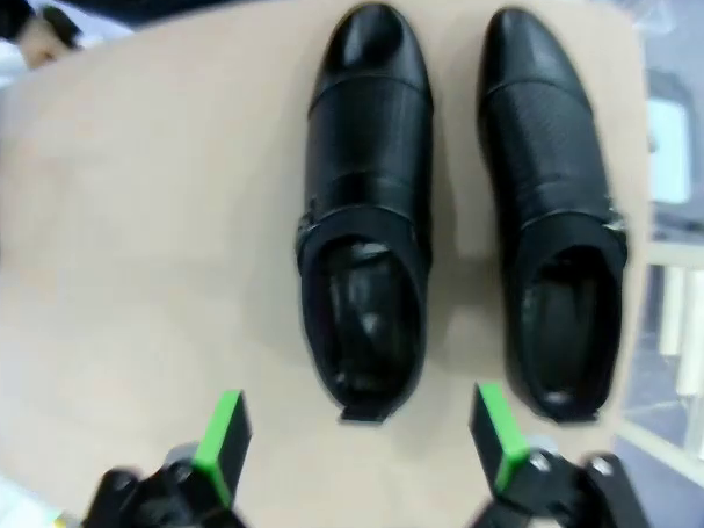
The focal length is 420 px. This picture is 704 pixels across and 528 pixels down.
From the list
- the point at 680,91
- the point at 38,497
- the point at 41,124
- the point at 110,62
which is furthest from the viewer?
the point at 680,91

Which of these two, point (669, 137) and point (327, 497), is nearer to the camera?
point (327, 497)

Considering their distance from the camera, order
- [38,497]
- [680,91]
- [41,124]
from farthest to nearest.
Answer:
[680,91] > [38,497] > [41,124]

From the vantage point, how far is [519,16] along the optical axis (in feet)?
0.77

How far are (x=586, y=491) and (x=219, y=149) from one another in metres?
0.32

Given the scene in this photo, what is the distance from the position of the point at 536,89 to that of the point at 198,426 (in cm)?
38.5

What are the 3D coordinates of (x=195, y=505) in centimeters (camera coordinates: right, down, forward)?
(-4.0, 6.1, 9.0)

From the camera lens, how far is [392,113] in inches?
9.38

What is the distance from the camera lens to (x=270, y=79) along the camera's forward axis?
0.974 feet

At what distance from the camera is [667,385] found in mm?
1031

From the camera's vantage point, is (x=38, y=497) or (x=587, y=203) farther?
(x=38, y=497)

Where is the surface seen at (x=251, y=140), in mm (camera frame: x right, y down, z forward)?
(-77, -94, 306)

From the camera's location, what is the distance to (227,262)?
1.061ft

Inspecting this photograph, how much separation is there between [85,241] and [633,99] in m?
0.49

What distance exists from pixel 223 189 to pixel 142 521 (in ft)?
0.88

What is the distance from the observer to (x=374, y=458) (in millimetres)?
328

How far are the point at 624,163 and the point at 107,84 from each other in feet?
1.46

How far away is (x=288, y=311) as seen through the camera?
0.32 meters

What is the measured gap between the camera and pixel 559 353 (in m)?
0.22

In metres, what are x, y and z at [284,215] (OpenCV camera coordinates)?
(-0.050, -0.037, 0.310)

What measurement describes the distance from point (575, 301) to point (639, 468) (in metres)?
1.49

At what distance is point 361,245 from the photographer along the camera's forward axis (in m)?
0.21

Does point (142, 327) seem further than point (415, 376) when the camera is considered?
Yes
